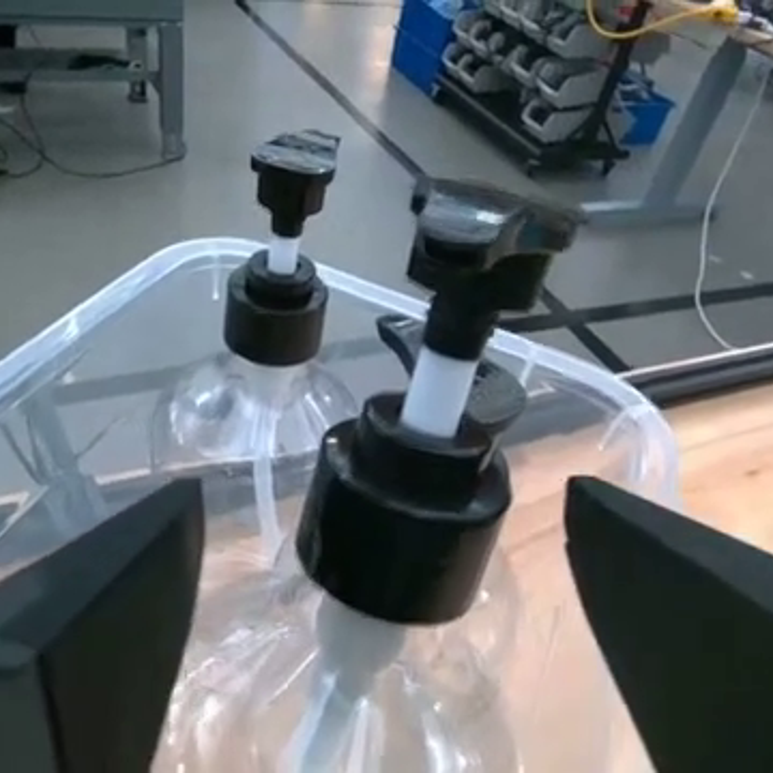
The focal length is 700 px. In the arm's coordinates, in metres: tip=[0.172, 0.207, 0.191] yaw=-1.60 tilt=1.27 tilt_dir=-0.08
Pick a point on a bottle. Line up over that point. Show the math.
Bottle: at (368, 696)
Going straight down, the gripper lands at: (391, 514)
Gap right in the image ≈ 0.001 m
Gap up in the image ≈ -0.014 m
Image right, in the arm's axes = (cos(yaw), sin(yaw)) = (cos(-1.60), sin(-1.60)) = (-0.029, -1.000)
Image up, in the arm's axes = (-sin(yaw), cos(yaw)) = (1.000, -0.029)
Move = gap right × image right + gap up × image up = 0.001 × (-0.029, -1.000) + (-0.014) × (1.000, -0.029) = (-0.014, -0.001) m
Target = tip + move = (0.172, 0.207) + (-0.014, -0.001) = (0.158, 0.206) m
Distance to move = √((-0.014)² + (-0.001)²) = 0.014 m
Lined up before the move (within 0.02 m)? 0.014 < 0.02, so yes
